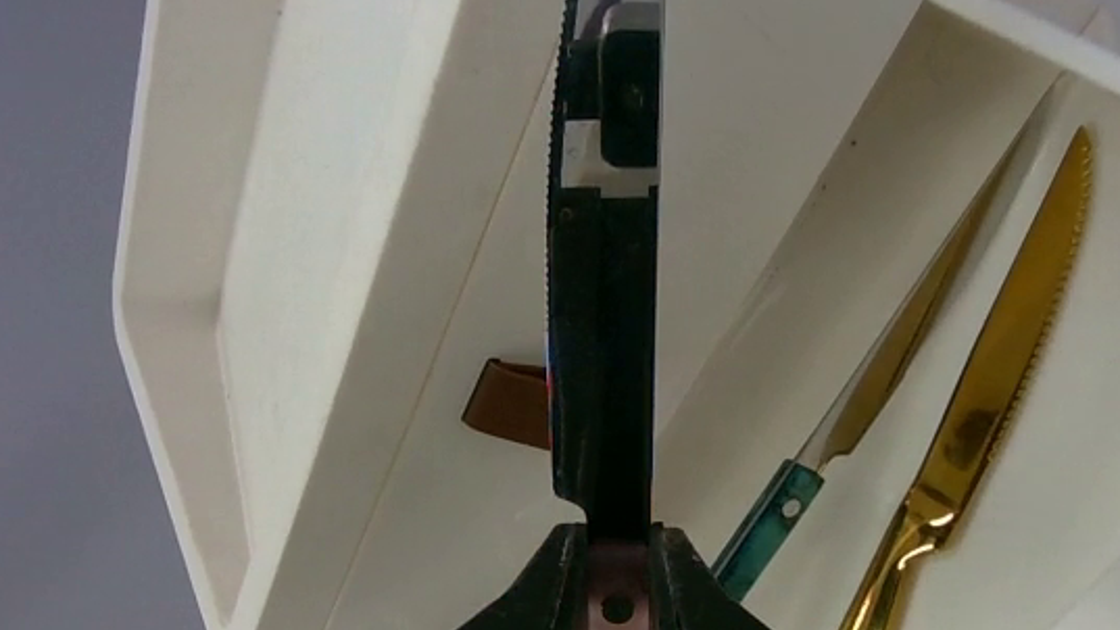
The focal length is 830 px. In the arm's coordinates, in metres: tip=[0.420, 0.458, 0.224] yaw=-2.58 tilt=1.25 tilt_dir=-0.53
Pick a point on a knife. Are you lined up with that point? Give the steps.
Knife: pixel (1004, 359)
Spot straight below the gripper: (1019, 545)
Offset right in the picture ≈ 0.004 m
Offset up in the picture ≈ 0.051 m
Picture right, in the arm's axes = (cos(yaw), sin(yaw)) = (cos(-2.58), sin(-2.58)) = (-0.846, -0.533)
Picture up, in the arm's axes = (-sin(yaw), cos(yaw)) = (0.533, -0.846)
Move = offset right × picture right + offset up × picture up = 0.004 × (-0.846, -0.533) + 0.051 × (0.533, -0.846) = (0.024, -0.045) m
New position = tip + move = (0.420, 0.458) + (0.024, -0.045) = (0.444, 0.413) m
Length of the move = √(0.024² + (-0.045)²) = 0.051 m
Lined up (within 0.02 m)? 0.051 ≥ 0.02, so no
